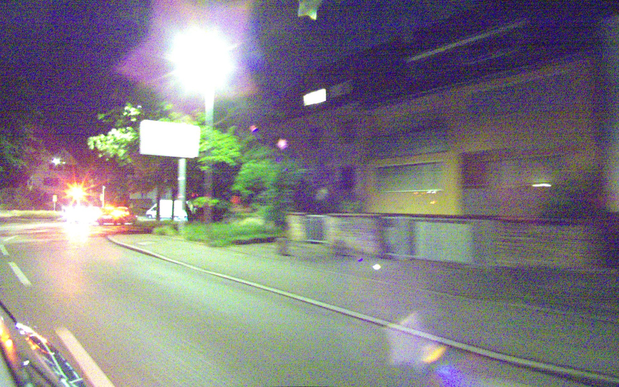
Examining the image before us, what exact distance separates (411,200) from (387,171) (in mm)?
2027

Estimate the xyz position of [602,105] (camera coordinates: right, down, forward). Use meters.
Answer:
(9.40, -2.66, 10.16)

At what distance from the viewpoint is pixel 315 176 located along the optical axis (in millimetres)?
16155

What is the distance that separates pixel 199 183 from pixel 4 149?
18255 millimetres

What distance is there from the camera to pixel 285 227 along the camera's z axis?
12780mm

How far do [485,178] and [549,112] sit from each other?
346cm

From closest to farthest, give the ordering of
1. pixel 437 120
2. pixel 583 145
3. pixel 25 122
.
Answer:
pixel 583 145 → pixel 437 120 → pixel 25 122

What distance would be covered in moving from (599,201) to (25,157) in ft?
121

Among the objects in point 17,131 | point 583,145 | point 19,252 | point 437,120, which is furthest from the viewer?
point 17,131

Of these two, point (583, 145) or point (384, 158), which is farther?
point (384, 158)

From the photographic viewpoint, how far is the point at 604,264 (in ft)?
21.3

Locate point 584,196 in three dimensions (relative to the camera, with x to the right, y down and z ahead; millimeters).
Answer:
(6057, 78, 6958)

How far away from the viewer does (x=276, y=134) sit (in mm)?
23644

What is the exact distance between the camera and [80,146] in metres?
49.6

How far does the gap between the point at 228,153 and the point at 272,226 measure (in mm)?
3681

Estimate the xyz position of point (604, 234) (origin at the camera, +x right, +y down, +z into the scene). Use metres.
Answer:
(6.11, 0.83, 6.54)

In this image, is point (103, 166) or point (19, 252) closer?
point (19, 252)

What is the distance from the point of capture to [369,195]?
1678 centimetres

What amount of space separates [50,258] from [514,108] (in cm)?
1609

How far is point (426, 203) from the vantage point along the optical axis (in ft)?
48.1

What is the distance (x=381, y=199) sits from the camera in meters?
16.3

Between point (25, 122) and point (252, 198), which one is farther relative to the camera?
point (25, 122)

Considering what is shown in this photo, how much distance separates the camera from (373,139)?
16664 mm
